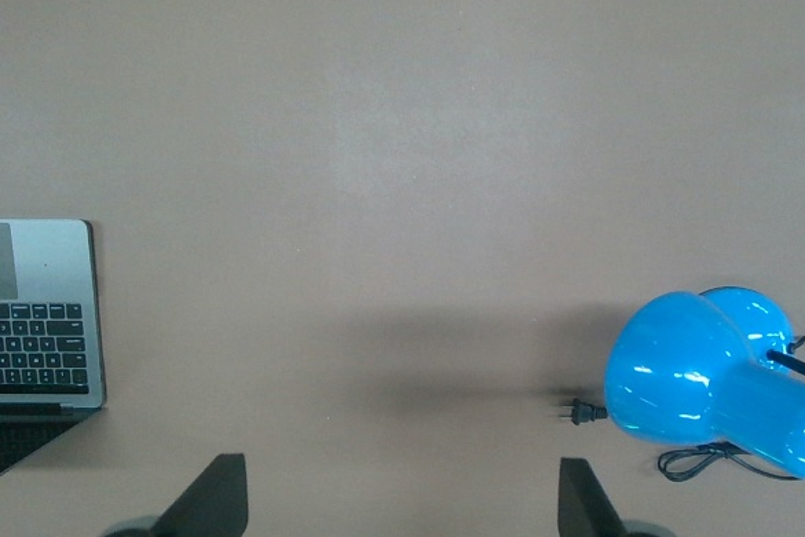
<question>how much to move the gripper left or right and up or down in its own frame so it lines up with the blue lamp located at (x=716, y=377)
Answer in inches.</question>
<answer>7.3 right / 1.0 down</answer>
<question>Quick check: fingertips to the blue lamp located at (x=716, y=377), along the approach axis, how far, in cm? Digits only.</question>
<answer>17.0</answer>
